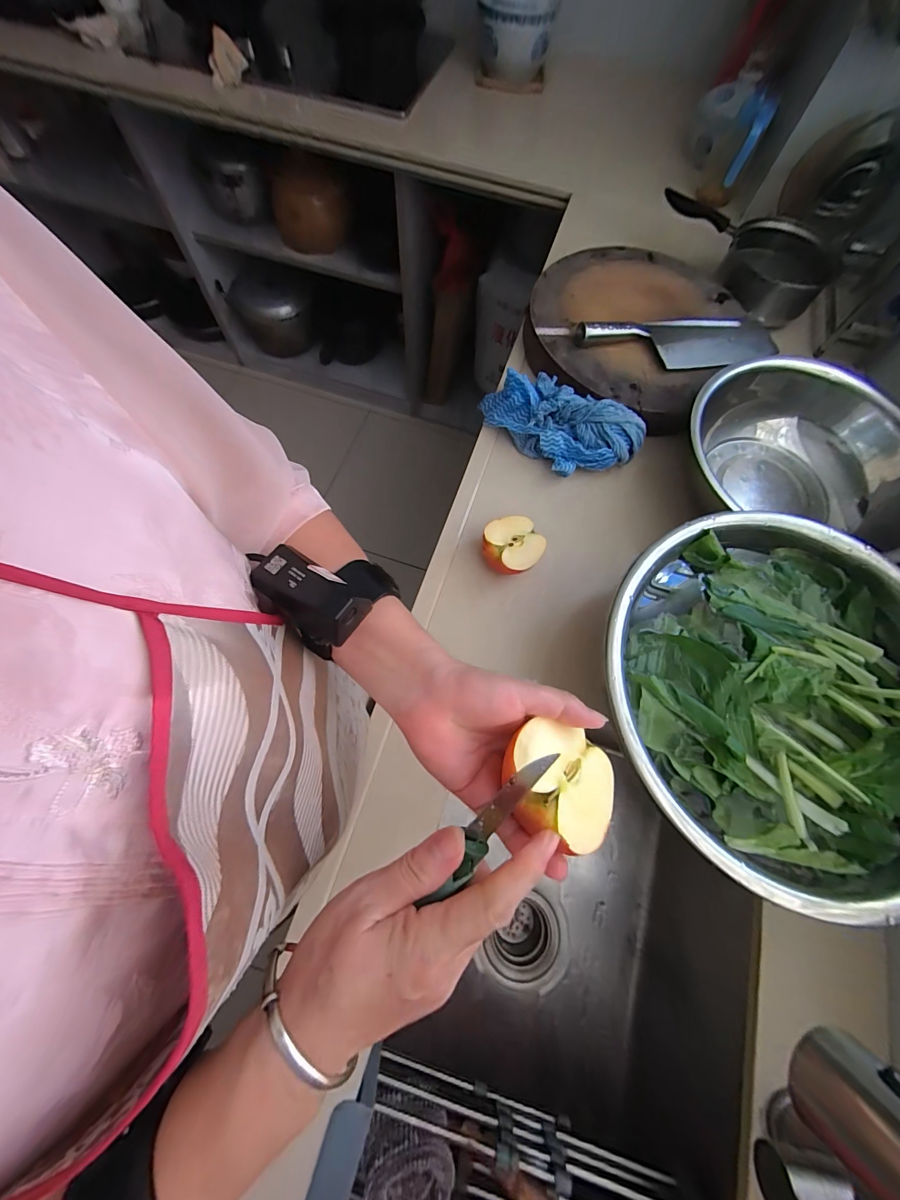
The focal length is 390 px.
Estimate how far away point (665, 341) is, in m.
0.603
